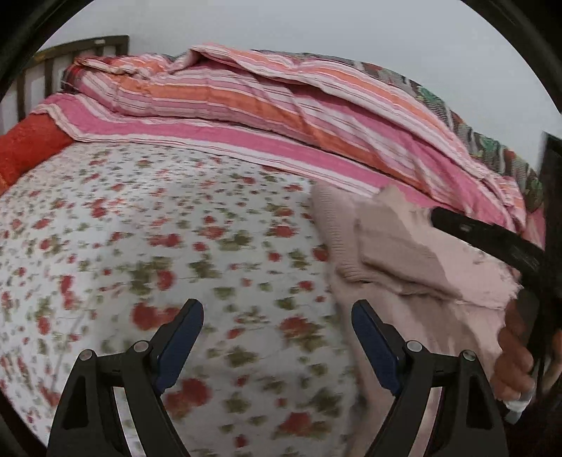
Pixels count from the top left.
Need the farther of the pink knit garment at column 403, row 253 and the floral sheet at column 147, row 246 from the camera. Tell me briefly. The more distant is the pink knit garment.
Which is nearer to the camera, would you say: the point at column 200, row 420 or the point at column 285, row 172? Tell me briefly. The point at column 200, row 420, I think.
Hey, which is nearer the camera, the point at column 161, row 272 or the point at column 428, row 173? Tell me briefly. The point at column 161, row 272, by the look of it.
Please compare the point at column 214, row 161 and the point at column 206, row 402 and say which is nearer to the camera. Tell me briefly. It's the point at column 206, row 402.
